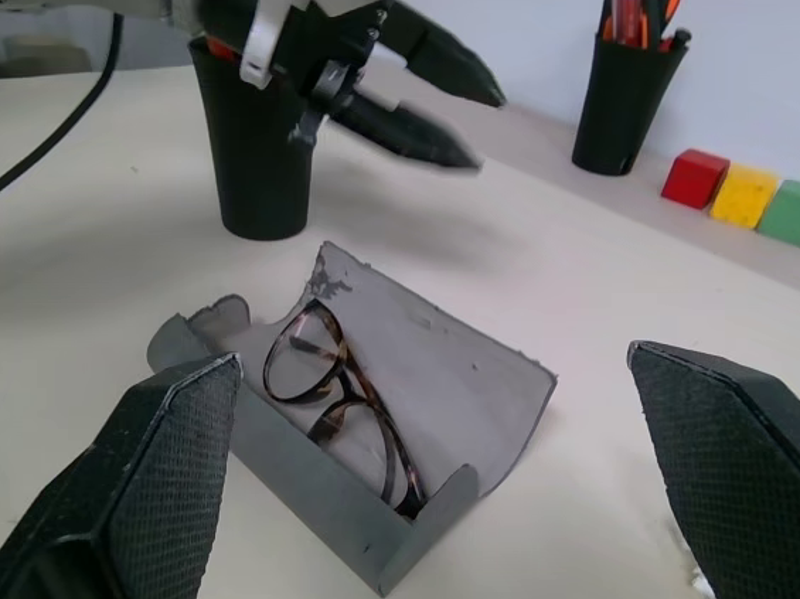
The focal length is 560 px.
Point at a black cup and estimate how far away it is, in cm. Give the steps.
Pixel: (616, 140)
Edge pixels: (585, 99), (655, 113)
Size in pixels = sqrt((655 - 585)^2 + (113 - 99)^2) = 71 px
Physical size ≈ 6.5 cm
Depth = focal length * physical size / size in pixels = 560 * 6.5 / 71 = 51.3 cm
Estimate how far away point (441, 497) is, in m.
0.203
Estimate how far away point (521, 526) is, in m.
0.213
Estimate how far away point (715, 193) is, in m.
0.510
